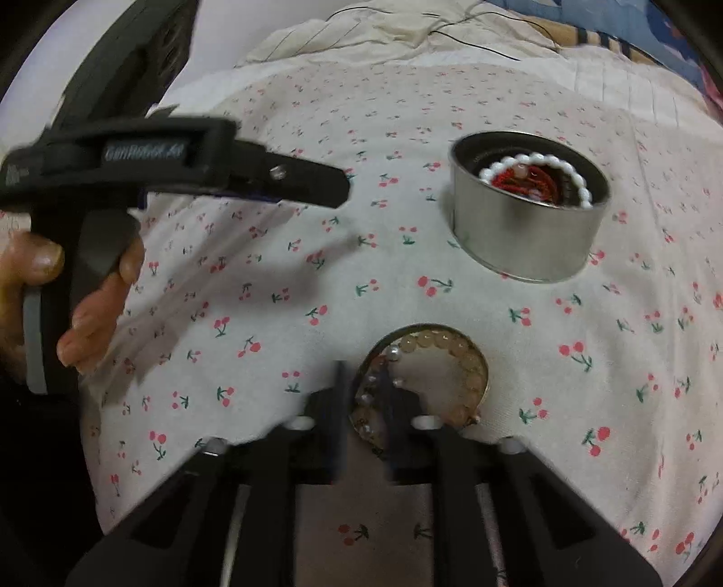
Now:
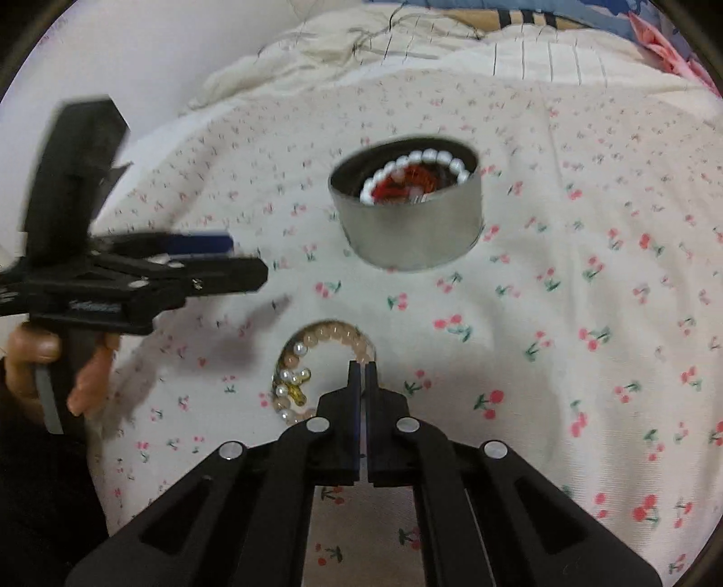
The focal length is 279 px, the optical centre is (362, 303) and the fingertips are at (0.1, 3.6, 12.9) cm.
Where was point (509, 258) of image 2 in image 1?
[620, 290]
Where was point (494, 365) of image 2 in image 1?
[607, 401]
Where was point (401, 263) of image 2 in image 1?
[514, 269]
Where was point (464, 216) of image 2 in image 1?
[587, 234]
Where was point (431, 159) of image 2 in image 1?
[556, 165]
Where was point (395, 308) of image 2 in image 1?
[518, 322]
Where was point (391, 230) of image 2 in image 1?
[512, 229]
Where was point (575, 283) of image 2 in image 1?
[674, 330]
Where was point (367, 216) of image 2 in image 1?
[489, 207]
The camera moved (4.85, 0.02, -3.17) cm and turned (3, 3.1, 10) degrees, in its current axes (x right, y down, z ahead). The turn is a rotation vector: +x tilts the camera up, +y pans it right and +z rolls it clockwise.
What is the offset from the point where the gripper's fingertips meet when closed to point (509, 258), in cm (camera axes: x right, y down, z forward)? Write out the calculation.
In image 1: (620, 290)
Lens distortion: too large to triangulate
Depth by eye ≈ 14.5 cm
Right of the camera ≈ 8.6 cm
Down from the camera ≈ -2.6 cm
From the fingertips = (right, down, depth) − fingertips = (8.6, -2.6, 14.5) − (0.1, 3.6, 12.9) = (8.5, -6.2, 1.6) cm
Between the fingers? no
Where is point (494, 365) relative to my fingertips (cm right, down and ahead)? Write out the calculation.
In image 1: (607, 401)
Lens distortion: too large to triangulate
Depth by eye ≈ 11.5 cm
Right of the camera ≈ 6.0 cm
Down from the camera ≈ 2.8 cm
From the fingertips = (right, down, depth) − fingertips = (6.0, 2.8, 11.5) − (0.1, 3.6, 12.9) = (5.9, -0.8, -1.4) cm
Between the fingers? no
